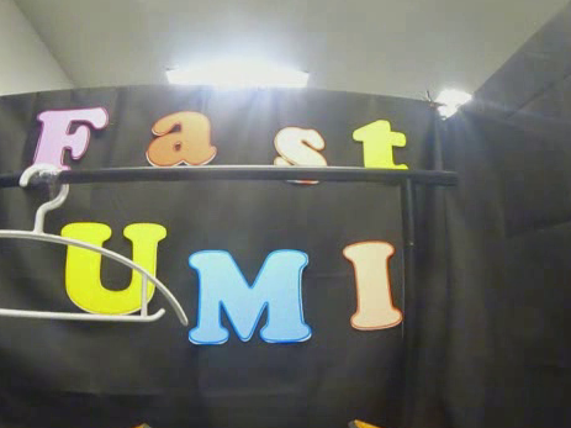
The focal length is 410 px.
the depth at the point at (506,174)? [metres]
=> Around 0.924 m
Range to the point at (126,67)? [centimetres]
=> Around 291.9 cm
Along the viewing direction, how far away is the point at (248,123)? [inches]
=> Around 52.0 in
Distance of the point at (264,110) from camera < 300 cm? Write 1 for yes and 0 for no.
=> 1
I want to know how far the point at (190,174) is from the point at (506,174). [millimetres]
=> Around 854 mm
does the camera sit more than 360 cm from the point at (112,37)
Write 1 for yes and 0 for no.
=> 0
